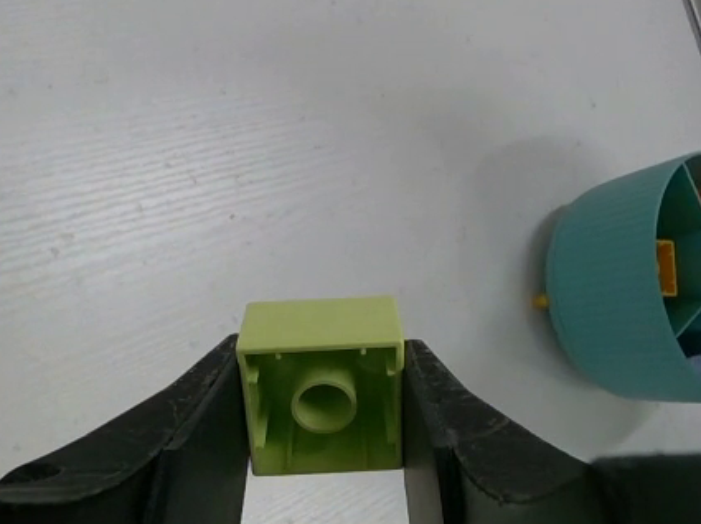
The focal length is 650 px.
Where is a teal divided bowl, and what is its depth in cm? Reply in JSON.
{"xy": [647, 345], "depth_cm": 35.1}
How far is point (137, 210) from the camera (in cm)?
29.4
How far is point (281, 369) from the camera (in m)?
0.131
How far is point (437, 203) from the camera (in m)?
0.388
